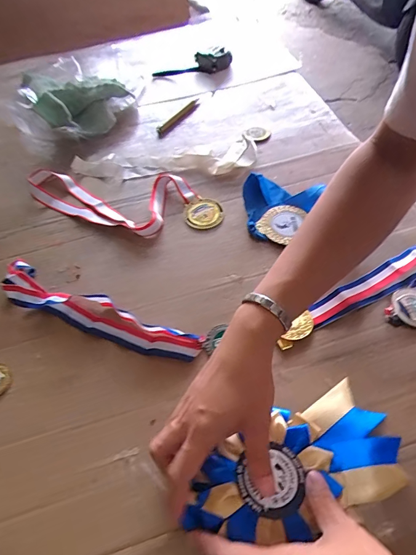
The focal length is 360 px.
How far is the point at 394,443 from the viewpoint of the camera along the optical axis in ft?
1.131

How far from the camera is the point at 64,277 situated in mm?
482

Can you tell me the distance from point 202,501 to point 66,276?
31.9 cm

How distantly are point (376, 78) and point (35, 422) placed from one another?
2.538 m

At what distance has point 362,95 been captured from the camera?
2.067 metres

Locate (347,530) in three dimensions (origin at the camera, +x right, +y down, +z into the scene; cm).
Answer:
(9.8, 17.8, 25.4)

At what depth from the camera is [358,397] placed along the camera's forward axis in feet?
1.231

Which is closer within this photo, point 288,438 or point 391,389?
point 288,438

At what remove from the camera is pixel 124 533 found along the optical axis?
322 mm

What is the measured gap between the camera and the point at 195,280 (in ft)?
1.541

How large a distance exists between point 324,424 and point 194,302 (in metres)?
0.199

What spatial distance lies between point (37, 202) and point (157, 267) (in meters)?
0.240

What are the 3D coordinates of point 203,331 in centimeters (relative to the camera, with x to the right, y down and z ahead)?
(-0.5, 6.4, 42.8)

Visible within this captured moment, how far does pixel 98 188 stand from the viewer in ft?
1.904

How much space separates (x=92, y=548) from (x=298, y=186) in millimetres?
511

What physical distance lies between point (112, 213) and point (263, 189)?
0.230 meters

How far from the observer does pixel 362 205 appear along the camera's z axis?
0.341 m

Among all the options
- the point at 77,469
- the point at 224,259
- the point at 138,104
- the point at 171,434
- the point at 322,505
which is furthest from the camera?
the point at 138,104

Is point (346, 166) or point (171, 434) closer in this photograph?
point (171, 434)

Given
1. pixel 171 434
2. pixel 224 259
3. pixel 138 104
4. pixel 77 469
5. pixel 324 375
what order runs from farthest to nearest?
pixel 138 104
pixel 224 259
pixel 324 375
pixel 77 469
pixel 171 434

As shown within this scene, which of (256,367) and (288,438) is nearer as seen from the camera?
(256,367)

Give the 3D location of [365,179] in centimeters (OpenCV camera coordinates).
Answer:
(14.9, -9.2, 34.1)

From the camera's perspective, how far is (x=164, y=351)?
413 mm
